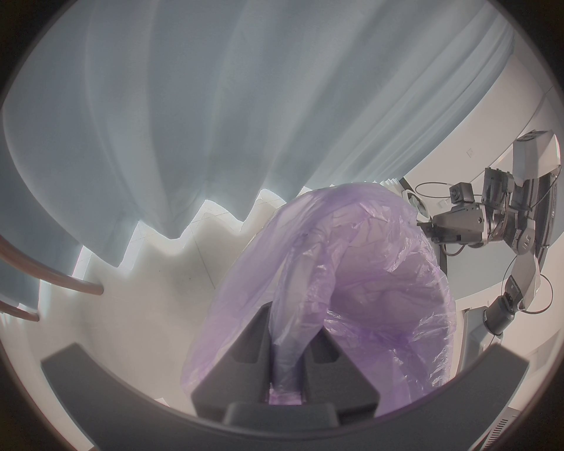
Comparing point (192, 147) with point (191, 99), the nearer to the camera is point (191, 99).
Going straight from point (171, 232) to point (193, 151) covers 20.3 centimetres.
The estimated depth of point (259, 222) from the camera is 54.3 centimetres.
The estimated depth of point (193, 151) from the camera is 24.5 centimetres.
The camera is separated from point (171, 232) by 32.3 centimetres.
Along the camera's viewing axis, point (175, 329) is 28.0 centimetres out.
